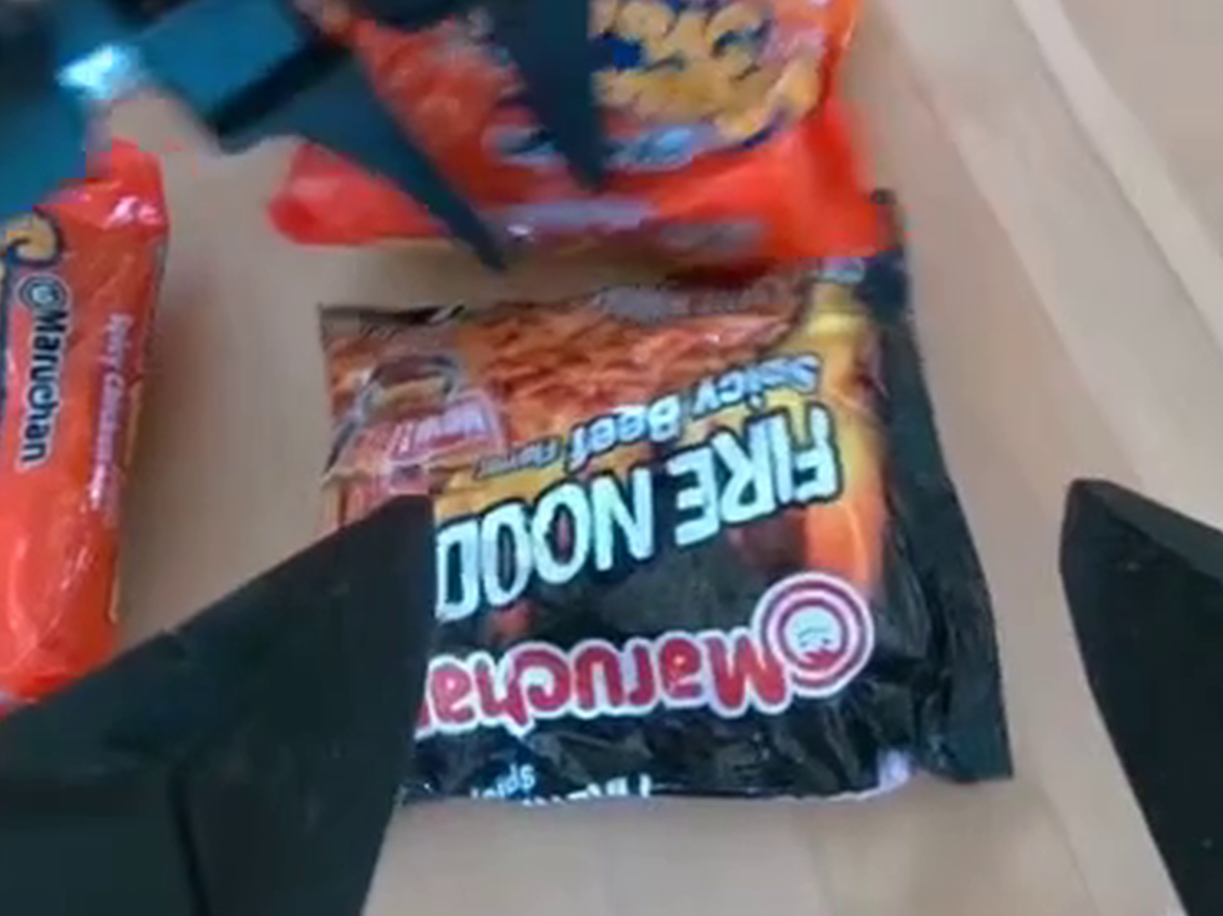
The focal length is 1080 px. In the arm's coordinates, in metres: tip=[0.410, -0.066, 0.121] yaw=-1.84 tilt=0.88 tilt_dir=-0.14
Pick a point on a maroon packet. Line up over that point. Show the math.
Maroon packet: pixel (657, 558)
Spot straight below the gripper: (770, 737)
Offset right in the picture ≈ -0.019 m
Offset up in the picture ≈ 0.031 m
Picture right, in the arm's axes = (cos(yaw), sin(yaw)) = (cos(-1.84), sin(-1.84)) = (-0.266, -0.964)
Picture up, in the arm's axes = (-sin(yaw), cos(yaw)) = (0.964, -0.266)
Move = offset right · picture right + offset up · picture up = -0.019 · (-0.266, -0.964) + 0.031 · (0.964, -0.266) = (0.035, 0.010) m
Target = tip + move = (0.410, -0.066) + (0.035, 0.010) = (0.445, -0.056) m
Length of the move = √(0.035² + 0.010²) = 0.036 m
Lined up already (within 0.02 m)? 0.036 ≥ 0.02, so no
